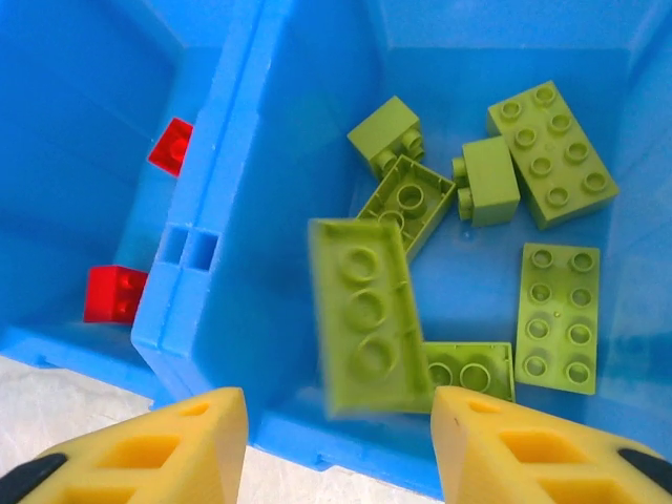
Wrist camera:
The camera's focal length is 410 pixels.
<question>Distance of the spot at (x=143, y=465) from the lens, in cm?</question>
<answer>Roughly 7.2 centimetres</answer>
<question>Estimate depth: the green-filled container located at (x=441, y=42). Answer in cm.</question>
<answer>Roughly 23.2 centimetres</answer>
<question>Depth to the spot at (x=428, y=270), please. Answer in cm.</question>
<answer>Roughly 21.2 centimetres</answer>
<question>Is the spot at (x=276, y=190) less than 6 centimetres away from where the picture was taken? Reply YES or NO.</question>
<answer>NO</answer>
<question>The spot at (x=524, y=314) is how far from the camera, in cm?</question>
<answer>Roughly 18.7 centimetres</answer>
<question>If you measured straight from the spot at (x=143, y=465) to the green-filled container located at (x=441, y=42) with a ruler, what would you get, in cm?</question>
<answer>Roughly 24.3 centimetres</answer>
